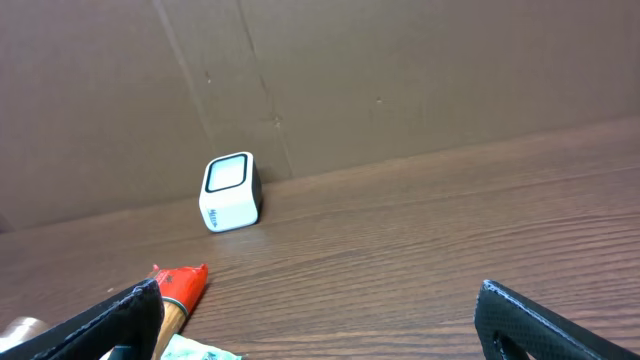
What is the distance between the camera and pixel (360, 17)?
52.7 cm
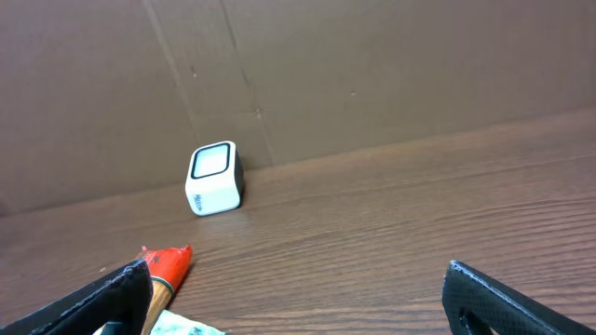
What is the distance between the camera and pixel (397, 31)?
52.6 cm
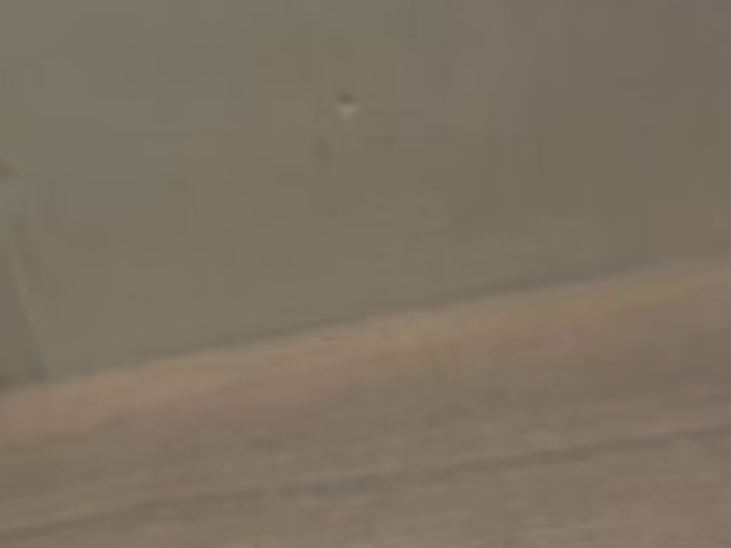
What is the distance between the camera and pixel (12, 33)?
57.3 cm
